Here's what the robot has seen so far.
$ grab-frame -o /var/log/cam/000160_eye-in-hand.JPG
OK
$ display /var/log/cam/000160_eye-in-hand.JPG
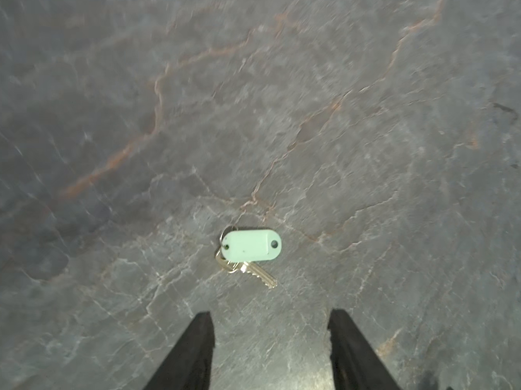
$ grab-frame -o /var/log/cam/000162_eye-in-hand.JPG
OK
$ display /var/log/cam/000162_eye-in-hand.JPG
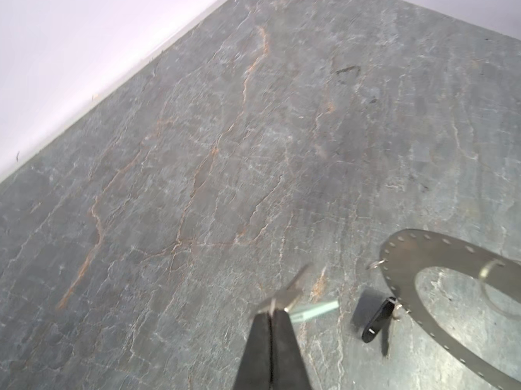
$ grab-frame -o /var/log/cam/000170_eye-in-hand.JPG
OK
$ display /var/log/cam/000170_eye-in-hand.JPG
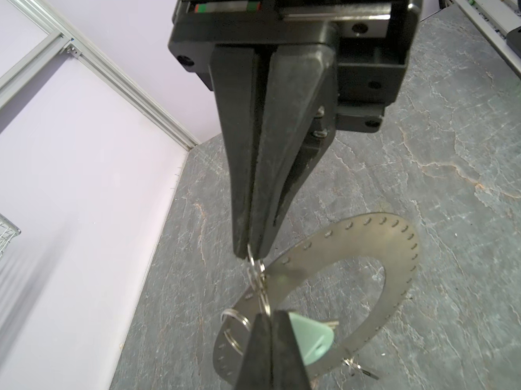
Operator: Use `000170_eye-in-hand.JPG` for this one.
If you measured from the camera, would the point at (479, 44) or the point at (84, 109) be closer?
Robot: It looks like the point at (479, 44) is nearer.
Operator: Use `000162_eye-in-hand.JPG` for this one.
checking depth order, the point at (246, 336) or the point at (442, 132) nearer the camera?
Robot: The point at (246, 336) is closest.
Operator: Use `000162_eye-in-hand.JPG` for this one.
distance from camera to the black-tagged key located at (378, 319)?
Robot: Maybe 0.259 m.
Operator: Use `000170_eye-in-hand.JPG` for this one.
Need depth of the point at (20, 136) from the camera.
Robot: I'd estimate 0.513 m.
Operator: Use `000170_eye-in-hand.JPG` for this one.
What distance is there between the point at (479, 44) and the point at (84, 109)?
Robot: 0.796 m
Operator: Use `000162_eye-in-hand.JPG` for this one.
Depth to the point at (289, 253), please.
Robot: About 0.297 m.
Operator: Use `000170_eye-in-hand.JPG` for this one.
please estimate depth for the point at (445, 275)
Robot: Close to 0.268 m.
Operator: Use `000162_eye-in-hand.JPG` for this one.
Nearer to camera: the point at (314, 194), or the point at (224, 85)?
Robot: Going with the point at (314, 194).
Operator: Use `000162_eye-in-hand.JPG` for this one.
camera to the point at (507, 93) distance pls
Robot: It's about 0.380 m away.
